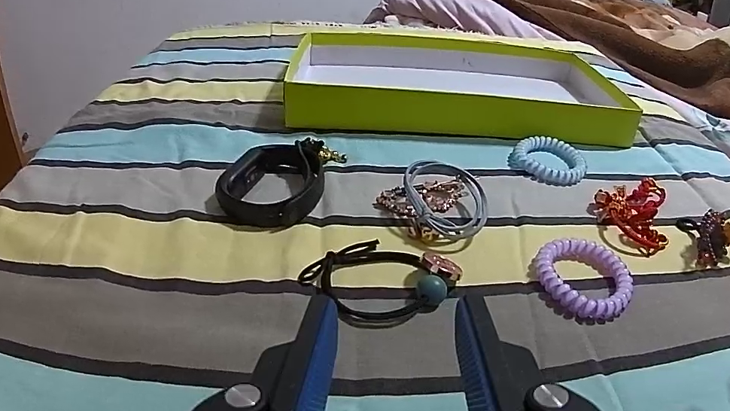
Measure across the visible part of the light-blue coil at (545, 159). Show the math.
Physical span ≈ 5.5 cm
Edges: (511, 149), (587, 173)
Span in the image = √((587 - 511)² + (173 - 149)²) = 80 px
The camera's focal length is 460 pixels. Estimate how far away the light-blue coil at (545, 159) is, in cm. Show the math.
Depth = focal length × physical span / span in the image = 460 × 5.5 / 80 = 31.6 cm
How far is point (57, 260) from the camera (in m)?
0.189
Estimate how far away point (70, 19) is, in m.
1.017
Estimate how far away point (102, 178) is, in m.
0.254
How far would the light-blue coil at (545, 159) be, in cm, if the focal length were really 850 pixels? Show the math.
Depth = focal length × physical span / span in the image = 850 × 5.5 / 80 = 58.4 cm
